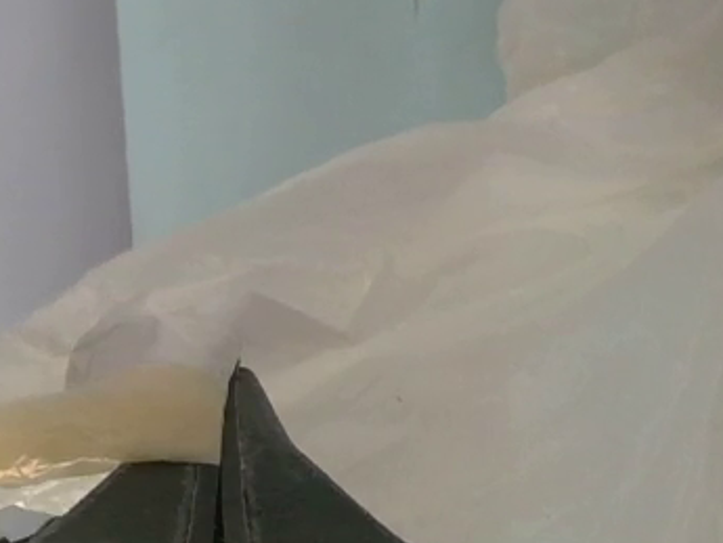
I wonder if the spot at pixel (330, 59) is further away from the camera than the spot at pixel (1, 55). True or false?
false

Tell me which of the spot at pixel (594, 183) and the spot at pixel (392, 19) sits nearer to the lens.
the spot at pixel (594, 183)

How far is the spot at pixel (68, 120) from where the picture was taken?
about 0.793 m

